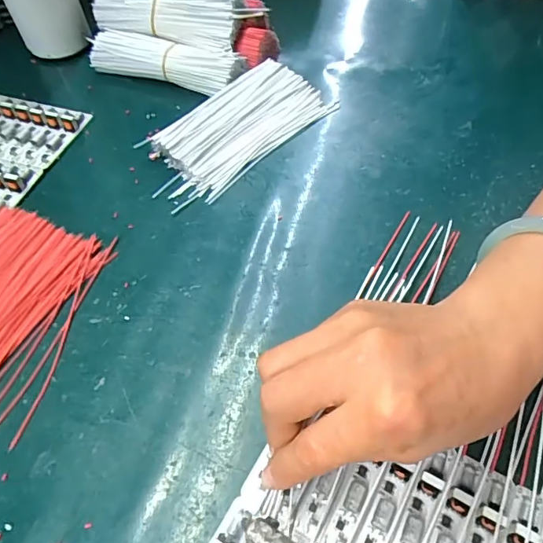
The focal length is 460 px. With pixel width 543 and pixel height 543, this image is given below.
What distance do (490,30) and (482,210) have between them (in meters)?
0.29

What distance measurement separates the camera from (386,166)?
364mm

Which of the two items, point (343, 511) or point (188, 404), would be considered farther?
point (188, 404)

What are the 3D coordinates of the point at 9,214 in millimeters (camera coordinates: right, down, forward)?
(-186, -41, 335)

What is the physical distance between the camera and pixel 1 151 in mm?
387

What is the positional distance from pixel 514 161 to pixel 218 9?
0.937ft

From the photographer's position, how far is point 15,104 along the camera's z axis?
1.336 ft

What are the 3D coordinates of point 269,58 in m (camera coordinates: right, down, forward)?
(-0.001, -0.198, 0.420)

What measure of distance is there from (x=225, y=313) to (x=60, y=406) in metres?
0.11

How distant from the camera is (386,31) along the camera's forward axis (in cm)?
46.5

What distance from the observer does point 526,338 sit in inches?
8.05

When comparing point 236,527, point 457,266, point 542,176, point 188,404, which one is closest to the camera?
point 236,527

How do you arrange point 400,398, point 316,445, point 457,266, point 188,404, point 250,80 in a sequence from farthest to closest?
1. point 250,80
2. point 457,266
3. point 188,404
4. point 316,445
5. point 400,398

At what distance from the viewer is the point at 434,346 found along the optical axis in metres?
0.19

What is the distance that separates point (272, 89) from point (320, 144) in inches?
2.82

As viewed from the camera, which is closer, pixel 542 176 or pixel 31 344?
pixel 31 344

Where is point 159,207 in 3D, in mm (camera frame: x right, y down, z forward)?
(-85, -49, 353)

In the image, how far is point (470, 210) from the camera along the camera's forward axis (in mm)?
335

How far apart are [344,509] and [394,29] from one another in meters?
0.45

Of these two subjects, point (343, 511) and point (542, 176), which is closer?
point (343, 511)

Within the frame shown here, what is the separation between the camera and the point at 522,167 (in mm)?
354

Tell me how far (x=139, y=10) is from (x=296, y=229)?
26.8 cm

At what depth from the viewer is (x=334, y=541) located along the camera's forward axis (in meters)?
0.23
